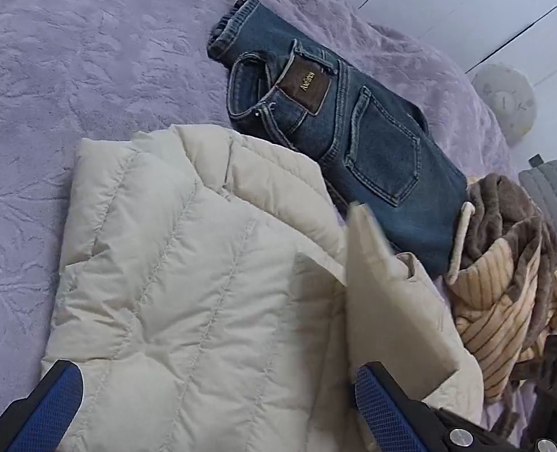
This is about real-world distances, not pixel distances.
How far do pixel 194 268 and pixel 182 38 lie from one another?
0.287 m

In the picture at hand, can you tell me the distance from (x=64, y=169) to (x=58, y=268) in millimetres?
64

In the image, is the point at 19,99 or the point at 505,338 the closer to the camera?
the point at 19,99

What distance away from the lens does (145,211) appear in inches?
6.20

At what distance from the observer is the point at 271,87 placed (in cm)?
32.6

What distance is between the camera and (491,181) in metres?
0.546

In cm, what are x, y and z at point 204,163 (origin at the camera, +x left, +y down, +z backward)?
(4.6, -4.1, -21.6)

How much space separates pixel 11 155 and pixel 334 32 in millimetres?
716

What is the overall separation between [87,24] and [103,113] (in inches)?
5.03

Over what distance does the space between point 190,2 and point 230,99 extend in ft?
0.657

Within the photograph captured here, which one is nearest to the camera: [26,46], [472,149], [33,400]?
[33,400]

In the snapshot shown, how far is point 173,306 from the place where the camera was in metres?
0.159

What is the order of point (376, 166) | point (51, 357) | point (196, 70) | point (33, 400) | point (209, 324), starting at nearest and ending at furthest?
point (33, 400) → point (51, 357) → point (209, 324) → point (196, 70) → point (376, 166)

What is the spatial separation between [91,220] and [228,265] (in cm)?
7.5

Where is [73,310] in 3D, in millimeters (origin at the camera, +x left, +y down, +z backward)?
(90, 37, -130)

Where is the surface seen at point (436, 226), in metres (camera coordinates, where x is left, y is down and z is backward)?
(-0.217, -0.004, -0.440)

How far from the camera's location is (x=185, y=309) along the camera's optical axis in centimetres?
16.3

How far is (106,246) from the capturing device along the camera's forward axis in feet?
0.468

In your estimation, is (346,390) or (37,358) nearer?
(37,358)

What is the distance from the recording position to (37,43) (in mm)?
202

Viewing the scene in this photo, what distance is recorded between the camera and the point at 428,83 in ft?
2.204

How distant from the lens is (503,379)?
1.347ft

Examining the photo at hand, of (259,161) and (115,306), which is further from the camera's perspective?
(259,161)
